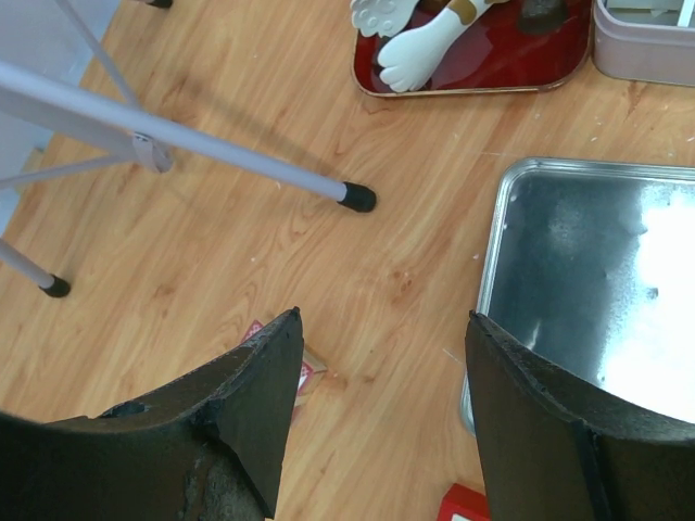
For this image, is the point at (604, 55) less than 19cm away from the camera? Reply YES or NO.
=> NO
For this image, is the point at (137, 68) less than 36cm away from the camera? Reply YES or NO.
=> NO
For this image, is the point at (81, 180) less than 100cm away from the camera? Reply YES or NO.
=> YES
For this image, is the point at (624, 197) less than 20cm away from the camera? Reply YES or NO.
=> NO
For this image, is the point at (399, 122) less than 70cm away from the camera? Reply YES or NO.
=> YES
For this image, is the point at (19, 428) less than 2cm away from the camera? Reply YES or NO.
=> NO
